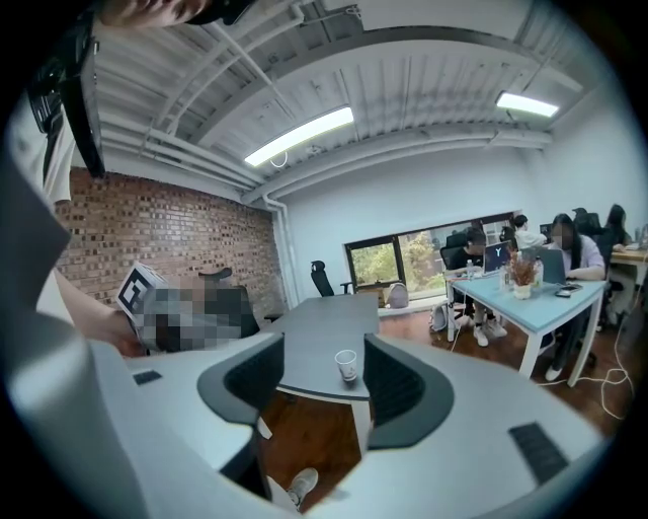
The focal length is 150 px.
Input: Camera-to-spot at [390, 306] range in metres? No need to be exact. Return JSON.
Output: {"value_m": 2.4}
Input: Any idea how far the spot at [232, 174] is from the spot at [328, 286] in metres? No need to be exact. Return JSON.
Output: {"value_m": 2.1}
Input: Give the pixel coordinates of any table. Return JSON.
Output: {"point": [324, 324]}
